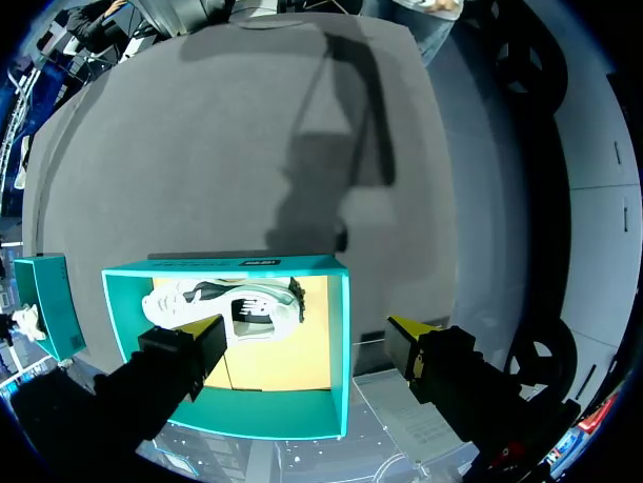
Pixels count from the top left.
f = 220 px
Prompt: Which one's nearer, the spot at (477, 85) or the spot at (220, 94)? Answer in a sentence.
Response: The spot at (220, 94) is closer to the camera.

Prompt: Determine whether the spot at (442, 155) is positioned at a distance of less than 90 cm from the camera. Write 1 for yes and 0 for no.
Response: 1

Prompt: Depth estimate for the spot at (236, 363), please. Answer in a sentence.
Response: I'd estimate 37.4 cm.

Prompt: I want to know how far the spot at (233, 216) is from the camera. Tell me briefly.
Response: Estimated at 36.7 cm.

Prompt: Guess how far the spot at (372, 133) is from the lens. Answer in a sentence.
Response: The depth is 38.2 cm.

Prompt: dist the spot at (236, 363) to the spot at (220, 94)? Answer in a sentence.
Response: My estimate is 54.7 cm.

